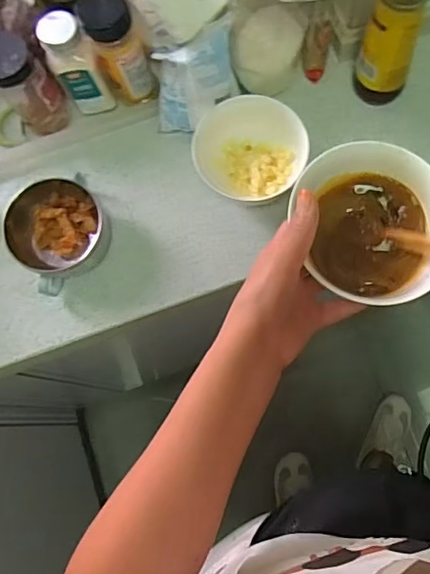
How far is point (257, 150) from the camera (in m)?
0.57
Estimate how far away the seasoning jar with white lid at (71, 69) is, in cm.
59.9
